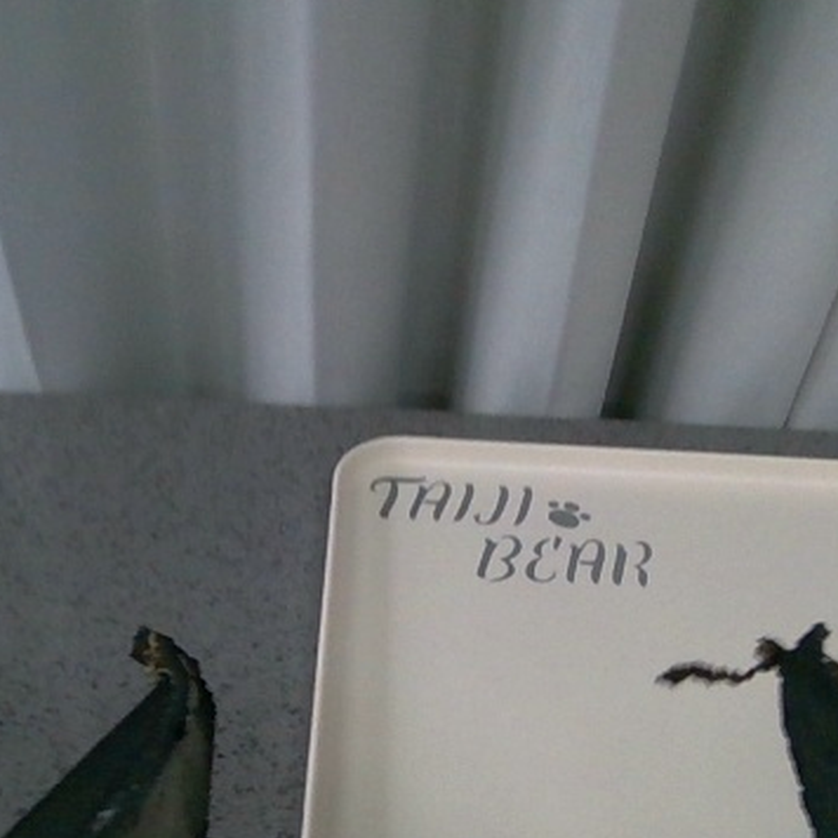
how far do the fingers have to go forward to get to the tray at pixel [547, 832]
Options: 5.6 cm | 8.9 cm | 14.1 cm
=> 14.1 cm
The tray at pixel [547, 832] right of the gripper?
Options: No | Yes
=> Yes
